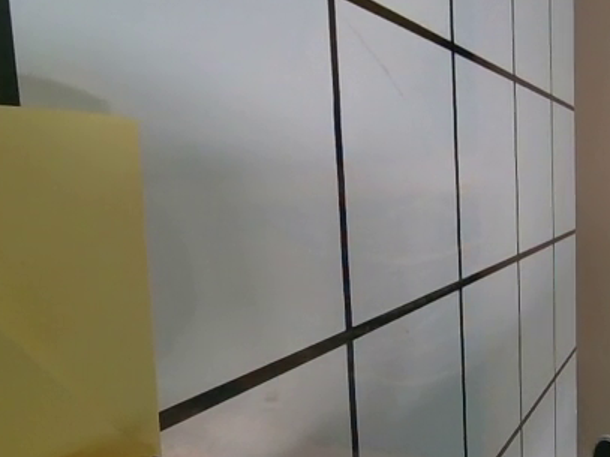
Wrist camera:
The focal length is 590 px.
point (198, 364) or point (270, 66) nearer to camera
Options: point (198, 364) | point (270, 66)
Answer:
point (198, 364)
Point (192, 108) from point (213, 48), distance in cm?
Answer:
1.6 cm
what is distance of point (213, 48) to the camera
Options: 2.9 cm | 12.9 cm | 6.1 cm
Answer:
12.9 cm
Give the depth of point (393, 436) relative to the camera.
Options: 6.9 cm | 20.0 cm | 11.8 cm | 34.1 cm
Answer:
20.0 cm
What's the camera's distance to point (252, 357)?
Options: 6.4 cm | 29.4 cm | 3.0 cm | 13.7 cm
Answer:
13.7 cm
What's the depth to point (267, 376)?
Options: 23.6 cm | 39.2 cm | 14.2 cm | 8.6 cm
Answer:
14.2 cm
